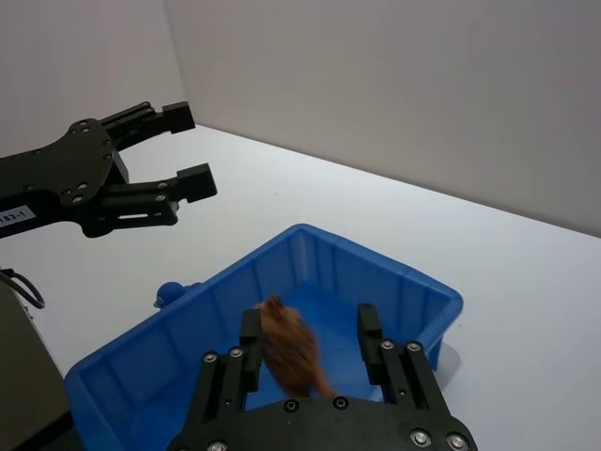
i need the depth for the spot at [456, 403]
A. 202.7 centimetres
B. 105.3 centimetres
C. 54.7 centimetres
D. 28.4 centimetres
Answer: D.
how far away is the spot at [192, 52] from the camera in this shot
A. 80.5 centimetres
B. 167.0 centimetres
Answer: A.
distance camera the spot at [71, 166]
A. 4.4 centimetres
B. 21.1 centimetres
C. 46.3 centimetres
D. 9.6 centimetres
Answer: B.
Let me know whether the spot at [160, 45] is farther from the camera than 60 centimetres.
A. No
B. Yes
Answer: B.
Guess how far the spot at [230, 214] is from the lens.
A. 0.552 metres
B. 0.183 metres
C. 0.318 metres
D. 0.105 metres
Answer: A.
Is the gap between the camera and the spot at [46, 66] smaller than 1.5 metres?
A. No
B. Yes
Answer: B.
